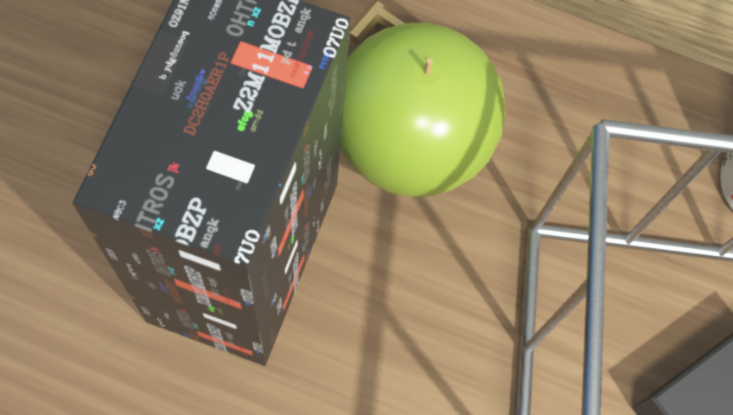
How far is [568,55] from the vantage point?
532 mm

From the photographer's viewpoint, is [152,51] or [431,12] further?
[431,12]

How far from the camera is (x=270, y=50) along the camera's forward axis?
1.123ft

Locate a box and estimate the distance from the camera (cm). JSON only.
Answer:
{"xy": [222, 167], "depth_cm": 32.6}

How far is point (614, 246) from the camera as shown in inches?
19.41

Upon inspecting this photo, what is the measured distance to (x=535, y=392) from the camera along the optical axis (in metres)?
0.469

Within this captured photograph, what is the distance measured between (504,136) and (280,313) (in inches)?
5.96

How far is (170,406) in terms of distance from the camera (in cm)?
45.7

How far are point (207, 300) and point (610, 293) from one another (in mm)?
209

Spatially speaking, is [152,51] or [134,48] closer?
[152,51]

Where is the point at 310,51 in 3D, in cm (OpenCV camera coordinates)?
(-1.9, -5.3, 34.3)

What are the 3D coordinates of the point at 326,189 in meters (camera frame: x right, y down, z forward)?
(-0.018, -0.008, 0.458)

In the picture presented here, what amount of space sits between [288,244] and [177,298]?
4.9 centimetres

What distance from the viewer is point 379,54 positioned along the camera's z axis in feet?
1.467

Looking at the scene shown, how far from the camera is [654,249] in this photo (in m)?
0.491

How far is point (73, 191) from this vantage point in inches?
19.31

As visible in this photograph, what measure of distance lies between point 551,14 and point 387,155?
15.5cm

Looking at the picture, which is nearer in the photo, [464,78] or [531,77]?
[464,78]
